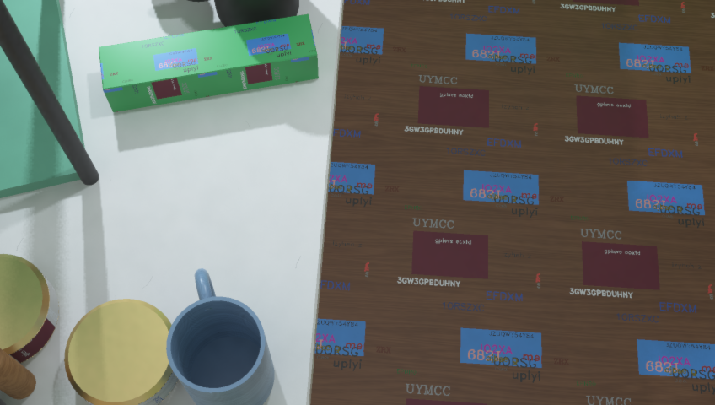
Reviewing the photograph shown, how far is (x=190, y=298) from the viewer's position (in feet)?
2.47

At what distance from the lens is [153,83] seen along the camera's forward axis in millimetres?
791

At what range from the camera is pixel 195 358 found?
72.6 centimetres

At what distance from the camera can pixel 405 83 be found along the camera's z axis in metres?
1.72

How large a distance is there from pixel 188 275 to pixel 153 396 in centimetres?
11.1

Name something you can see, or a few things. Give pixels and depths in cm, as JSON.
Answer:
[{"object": "mug", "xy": [220, 350], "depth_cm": 73.1}, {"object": "can", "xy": [120, 354], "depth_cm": 69.7}]

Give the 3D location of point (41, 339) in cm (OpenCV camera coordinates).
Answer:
(-24.5, 10.6, 72.0)

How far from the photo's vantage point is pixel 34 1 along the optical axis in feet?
2.79

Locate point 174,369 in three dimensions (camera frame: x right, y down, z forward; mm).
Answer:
(-124, 114, 631)

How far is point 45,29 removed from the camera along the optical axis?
2.752 ft

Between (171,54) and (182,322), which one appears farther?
(171,54)

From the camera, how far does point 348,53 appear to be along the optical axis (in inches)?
68.78

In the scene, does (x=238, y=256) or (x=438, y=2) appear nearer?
(x=238, y=256)

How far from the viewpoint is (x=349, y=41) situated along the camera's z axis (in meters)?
1.76

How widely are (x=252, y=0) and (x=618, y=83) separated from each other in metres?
1.09

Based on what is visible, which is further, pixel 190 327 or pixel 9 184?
pixel 9 184

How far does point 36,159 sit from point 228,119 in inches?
6.53

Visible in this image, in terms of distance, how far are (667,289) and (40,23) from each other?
1.13 metres
